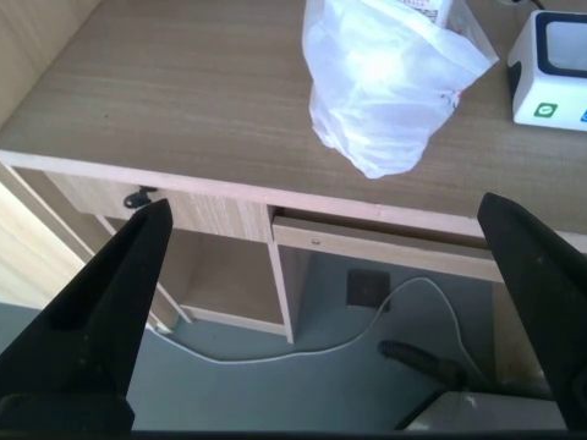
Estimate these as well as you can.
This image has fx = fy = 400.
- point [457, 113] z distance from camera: 458mm
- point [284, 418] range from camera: 931mm
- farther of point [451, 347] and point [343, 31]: point [451, 347]
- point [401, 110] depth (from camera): 344mm
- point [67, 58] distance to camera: 531mm
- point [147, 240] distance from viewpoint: 110mm
